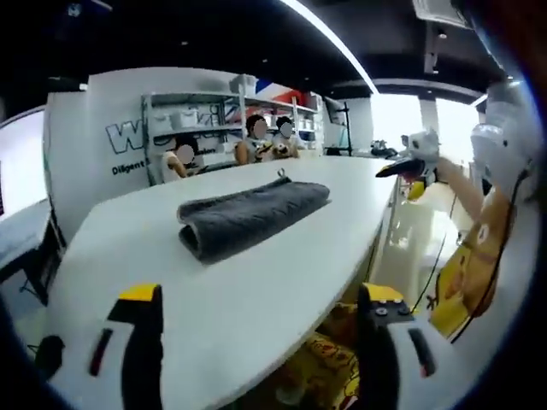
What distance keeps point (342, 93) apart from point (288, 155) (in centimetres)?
547.8

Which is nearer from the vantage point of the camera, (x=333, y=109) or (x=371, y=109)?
(x=333, y=109)

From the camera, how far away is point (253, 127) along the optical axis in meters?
1.992

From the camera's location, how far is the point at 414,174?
1.149 ft

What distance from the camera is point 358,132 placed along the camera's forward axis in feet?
18.117

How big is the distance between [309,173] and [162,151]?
262.6 centimetres

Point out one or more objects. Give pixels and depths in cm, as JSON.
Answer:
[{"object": "white tabletop", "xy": [214, 300], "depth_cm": 18.4}]

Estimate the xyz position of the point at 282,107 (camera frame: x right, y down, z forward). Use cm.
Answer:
(34.0, -249.1, 404.4)

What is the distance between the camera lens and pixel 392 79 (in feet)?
11.629

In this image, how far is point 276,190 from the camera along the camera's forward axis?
47.5 cm

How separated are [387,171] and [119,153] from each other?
3.188 m

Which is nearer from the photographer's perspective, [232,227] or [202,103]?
[232,227]

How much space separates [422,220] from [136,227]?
10.567 ft

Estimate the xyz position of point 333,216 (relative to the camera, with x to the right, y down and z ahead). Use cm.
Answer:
(14.6, 2.3, 38.8)

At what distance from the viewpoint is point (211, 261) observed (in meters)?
0.260

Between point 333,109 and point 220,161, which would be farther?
point 220,161

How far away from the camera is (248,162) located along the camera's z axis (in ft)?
6.718

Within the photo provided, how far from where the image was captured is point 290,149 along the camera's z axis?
1.954m
